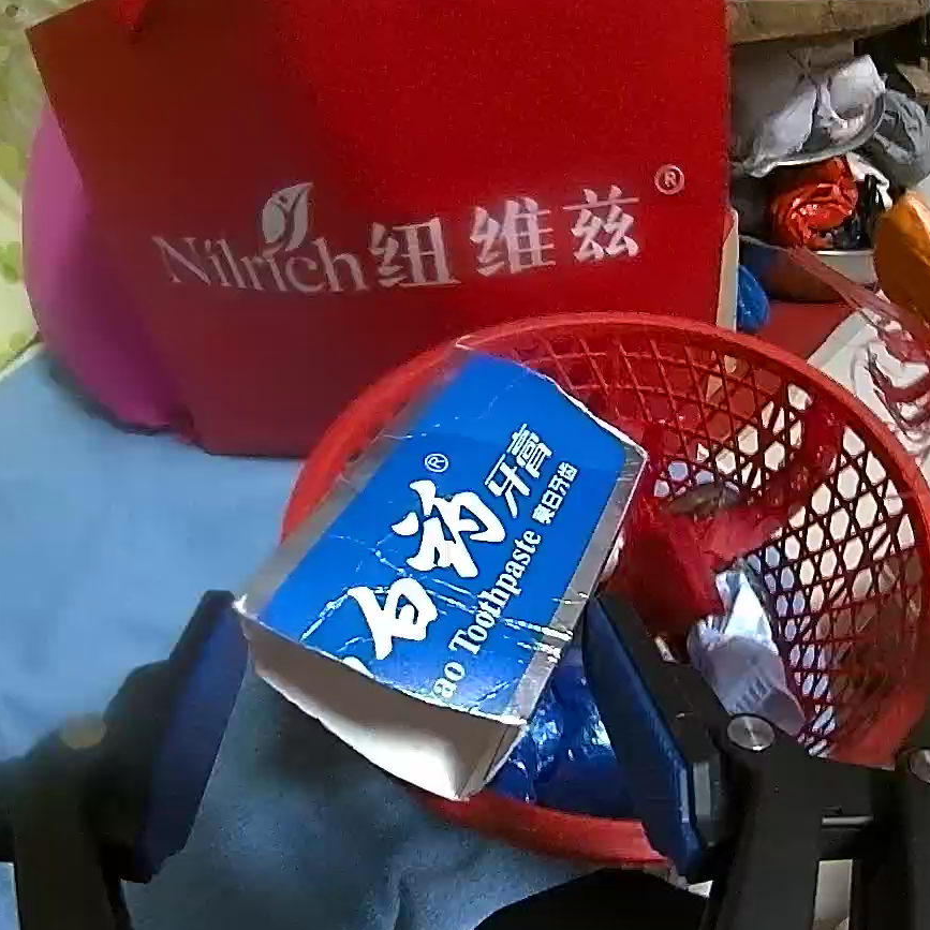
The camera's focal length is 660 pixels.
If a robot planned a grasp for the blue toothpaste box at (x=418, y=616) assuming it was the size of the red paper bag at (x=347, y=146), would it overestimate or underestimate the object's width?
overestimate
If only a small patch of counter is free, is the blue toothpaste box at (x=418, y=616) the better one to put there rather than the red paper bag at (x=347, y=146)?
yes
